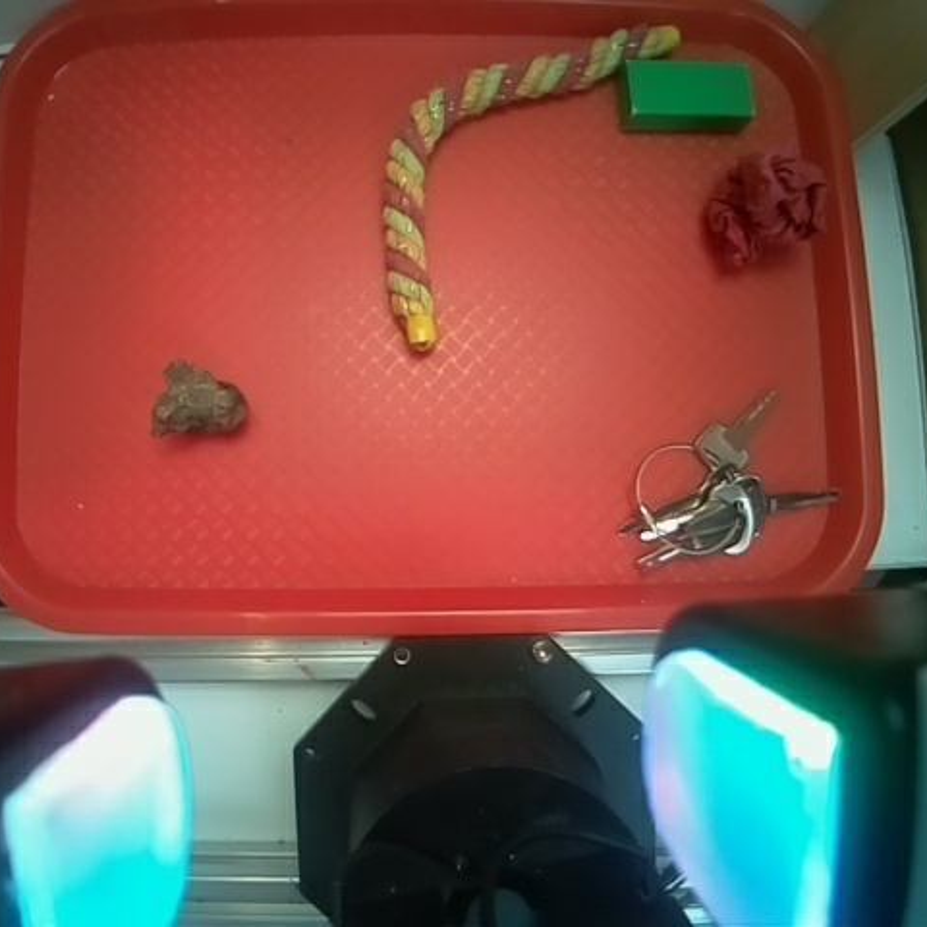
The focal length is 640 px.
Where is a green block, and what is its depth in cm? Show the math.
Pixel: (684, 95)
Opposite edges: (688, 60), (688, 130)
Span in pixels = 130 - 60 = 70 px
True span: about 3.3 cm
Depth = focal length * true span / span in pixels = 640 * 3.3 / 70 = 30.2 cm
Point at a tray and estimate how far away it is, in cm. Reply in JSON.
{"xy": [188, 232], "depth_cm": 29.0}
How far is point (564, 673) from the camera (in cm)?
26.5
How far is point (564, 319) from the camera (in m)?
0.294
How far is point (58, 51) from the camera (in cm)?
28.7
